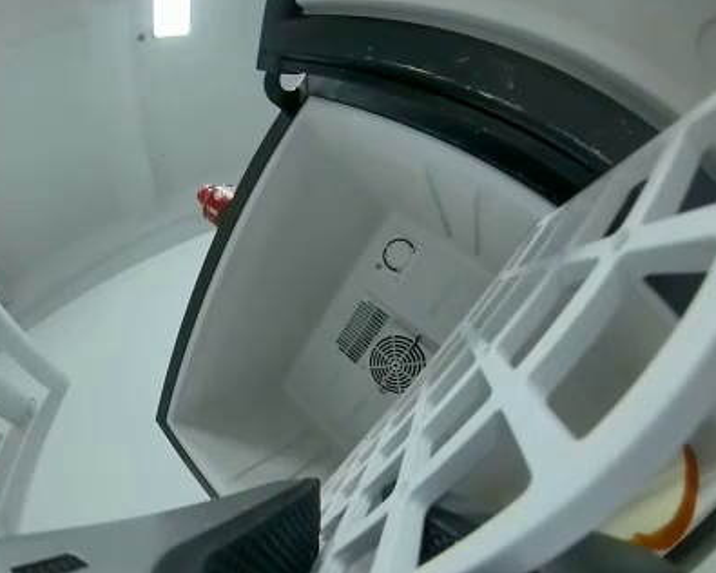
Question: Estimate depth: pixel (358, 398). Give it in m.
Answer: 0.380 metres

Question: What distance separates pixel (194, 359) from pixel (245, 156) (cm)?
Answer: 251.0 centimetres

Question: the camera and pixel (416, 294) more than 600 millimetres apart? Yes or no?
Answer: no

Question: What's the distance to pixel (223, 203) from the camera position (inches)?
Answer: 12.2 inches

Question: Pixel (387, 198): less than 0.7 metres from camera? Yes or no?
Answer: yes

